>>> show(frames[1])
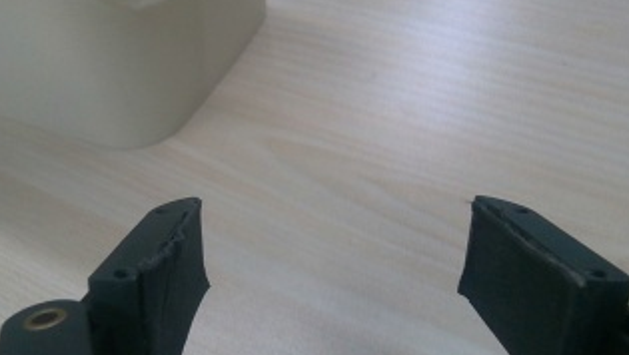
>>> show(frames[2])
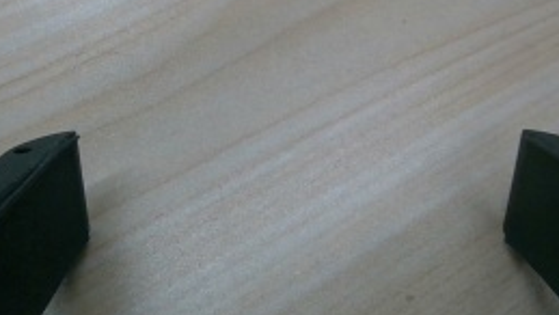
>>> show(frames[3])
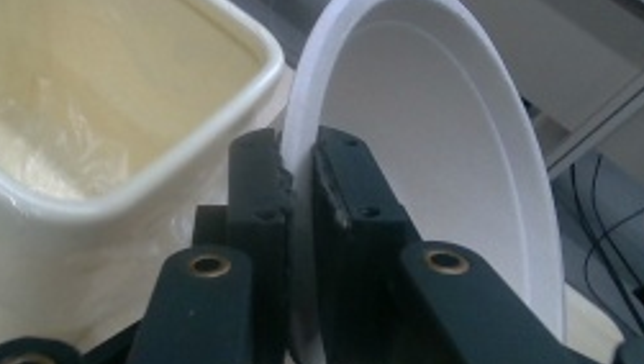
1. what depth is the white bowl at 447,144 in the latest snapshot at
21.5 centimetres
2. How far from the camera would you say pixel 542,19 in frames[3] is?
140.8 centimetres
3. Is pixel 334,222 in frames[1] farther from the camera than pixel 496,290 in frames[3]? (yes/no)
yes
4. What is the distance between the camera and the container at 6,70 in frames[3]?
29.9 centimetres
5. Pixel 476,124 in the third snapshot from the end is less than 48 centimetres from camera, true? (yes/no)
yes
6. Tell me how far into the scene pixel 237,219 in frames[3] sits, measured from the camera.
7.7 centimetres
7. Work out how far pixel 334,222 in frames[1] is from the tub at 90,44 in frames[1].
11.1 centimetres
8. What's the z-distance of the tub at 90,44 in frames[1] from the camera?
15.2 centimetres
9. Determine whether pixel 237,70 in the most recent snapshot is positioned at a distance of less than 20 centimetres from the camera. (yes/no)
no
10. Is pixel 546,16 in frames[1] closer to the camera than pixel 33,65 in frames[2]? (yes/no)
no
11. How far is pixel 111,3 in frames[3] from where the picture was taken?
27.8 centimetres
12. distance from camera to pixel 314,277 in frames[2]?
10.9 centimetres
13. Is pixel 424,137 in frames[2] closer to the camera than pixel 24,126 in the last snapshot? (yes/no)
yes
